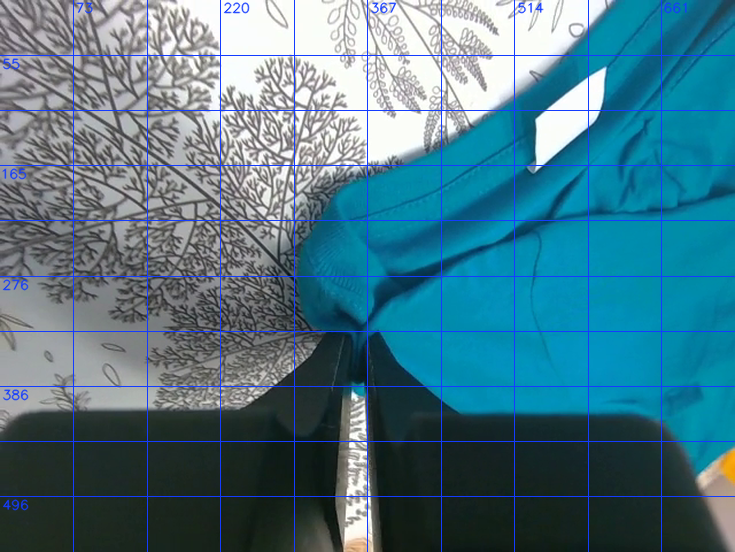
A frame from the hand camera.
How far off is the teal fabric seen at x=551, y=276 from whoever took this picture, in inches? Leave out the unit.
7.0
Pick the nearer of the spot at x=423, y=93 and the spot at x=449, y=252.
spot at x=423, y=93
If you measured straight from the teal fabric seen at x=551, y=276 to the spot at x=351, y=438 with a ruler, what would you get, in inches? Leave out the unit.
4.1
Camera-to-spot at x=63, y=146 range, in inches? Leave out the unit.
3.5
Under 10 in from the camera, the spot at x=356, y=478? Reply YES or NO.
YES.
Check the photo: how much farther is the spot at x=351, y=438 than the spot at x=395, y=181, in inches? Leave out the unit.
2.4
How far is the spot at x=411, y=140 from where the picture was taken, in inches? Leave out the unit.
4.9
